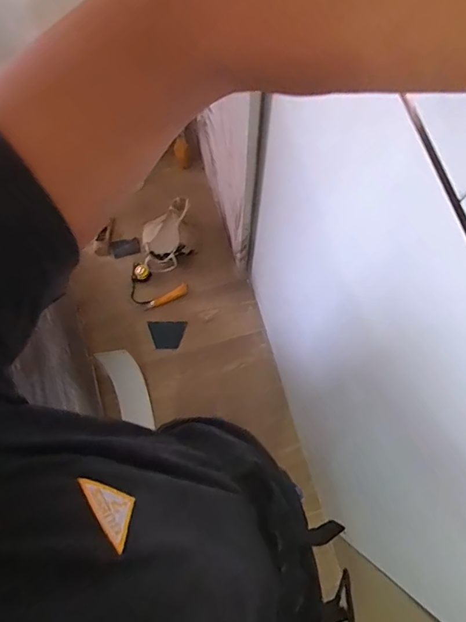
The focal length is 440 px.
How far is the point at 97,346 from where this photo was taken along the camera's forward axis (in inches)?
61.93

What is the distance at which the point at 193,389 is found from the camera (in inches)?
61.04

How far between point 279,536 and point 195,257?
1.302 meters

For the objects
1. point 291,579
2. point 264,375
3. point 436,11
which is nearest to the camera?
point 436,11

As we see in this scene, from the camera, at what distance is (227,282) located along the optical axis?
1645mm

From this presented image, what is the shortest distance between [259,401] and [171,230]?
687mm

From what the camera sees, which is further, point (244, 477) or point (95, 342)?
point (95, 342)

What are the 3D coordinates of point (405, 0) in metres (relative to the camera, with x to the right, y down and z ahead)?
(0.065, -0.117, 0.167)

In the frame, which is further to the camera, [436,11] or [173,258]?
[173,258]

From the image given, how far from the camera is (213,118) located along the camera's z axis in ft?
4.411

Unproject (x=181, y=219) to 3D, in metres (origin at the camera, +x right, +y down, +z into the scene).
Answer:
(-0.188, -0.330, 1.596)

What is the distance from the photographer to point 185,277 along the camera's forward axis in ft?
5.426

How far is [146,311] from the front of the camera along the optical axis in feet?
5.315

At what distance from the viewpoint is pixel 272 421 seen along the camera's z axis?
1504 mm

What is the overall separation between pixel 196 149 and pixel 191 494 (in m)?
1.628

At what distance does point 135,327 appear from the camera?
1.597 metres

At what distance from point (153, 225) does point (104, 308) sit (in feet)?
1.157

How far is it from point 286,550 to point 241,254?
112.4 cm

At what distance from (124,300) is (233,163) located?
0.636m

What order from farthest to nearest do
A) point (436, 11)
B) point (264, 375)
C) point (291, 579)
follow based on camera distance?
point (264, 375)
point (291, 579)
point (436, 11)

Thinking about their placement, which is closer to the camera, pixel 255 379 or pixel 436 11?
pixel 436 11

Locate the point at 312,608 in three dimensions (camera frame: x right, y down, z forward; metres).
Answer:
(0.087, 0.324, 0.482)

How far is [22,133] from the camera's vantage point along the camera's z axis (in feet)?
0.557
